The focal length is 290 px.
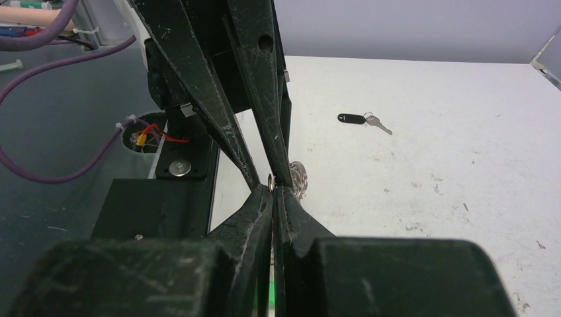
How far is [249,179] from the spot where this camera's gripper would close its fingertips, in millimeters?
14

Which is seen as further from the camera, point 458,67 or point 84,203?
point 458,67

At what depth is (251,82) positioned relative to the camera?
146mm

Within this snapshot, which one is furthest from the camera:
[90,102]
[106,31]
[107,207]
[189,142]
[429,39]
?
[429,39]

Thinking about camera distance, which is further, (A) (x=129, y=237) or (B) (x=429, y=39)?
(B) (x=429, y=39)

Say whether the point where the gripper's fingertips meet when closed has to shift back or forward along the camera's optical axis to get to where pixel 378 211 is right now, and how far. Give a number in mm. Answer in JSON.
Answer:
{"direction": "forward", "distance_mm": 233}

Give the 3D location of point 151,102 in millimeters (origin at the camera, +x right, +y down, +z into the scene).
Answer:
(-223, -97, 501)

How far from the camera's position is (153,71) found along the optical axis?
1.129ft

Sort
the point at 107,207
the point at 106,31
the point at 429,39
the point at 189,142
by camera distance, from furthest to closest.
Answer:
the point at 429,39 > the point at 106,31 > the point at 189,142 > the point at 107,207

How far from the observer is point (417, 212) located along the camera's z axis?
0.38 metres

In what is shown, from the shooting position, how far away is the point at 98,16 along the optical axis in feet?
1.95

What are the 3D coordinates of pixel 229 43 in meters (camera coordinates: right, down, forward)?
(-0.027, -0.064, 0.159)

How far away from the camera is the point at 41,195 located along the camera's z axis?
1.202 feet

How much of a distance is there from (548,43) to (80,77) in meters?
1.03

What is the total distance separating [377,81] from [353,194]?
30.0 centimetres

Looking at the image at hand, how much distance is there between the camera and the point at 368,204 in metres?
0.39

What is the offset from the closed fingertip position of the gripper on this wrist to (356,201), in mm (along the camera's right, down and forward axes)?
(109, 41, 241)

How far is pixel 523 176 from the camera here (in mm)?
438

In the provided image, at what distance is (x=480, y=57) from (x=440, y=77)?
188mm

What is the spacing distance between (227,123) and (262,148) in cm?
30.0

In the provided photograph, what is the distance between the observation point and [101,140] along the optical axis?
17.10 inches

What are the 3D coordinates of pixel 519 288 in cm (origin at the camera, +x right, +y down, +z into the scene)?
(27.5, 14.9, 32.3)

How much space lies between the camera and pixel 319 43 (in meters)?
0.66

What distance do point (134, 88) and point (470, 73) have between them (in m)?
0.70

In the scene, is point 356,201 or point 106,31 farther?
point 106,31

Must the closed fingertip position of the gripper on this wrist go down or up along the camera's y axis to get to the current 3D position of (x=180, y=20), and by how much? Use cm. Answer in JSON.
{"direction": "up", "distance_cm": 8.3}

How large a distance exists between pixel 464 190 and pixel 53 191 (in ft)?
1.85
